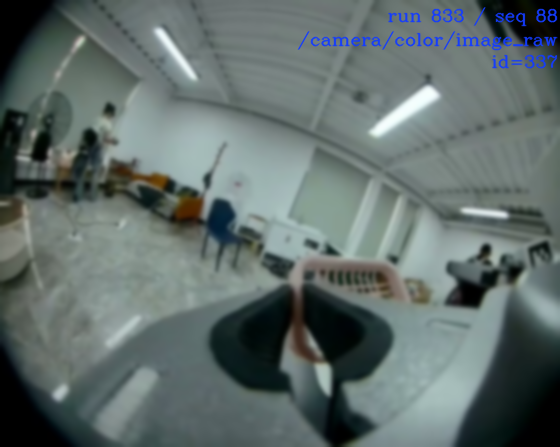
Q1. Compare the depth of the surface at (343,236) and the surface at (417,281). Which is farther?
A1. The surface at (343,236).

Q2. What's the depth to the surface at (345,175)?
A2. About 286 cm.

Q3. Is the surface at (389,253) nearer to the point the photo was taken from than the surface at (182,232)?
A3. No.

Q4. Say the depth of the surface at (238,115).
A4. About 258 cm.

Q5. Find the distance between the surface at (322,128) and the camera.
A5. About 238 cm.

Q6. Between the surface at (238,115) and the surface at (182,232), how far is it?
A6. About 266 cm.

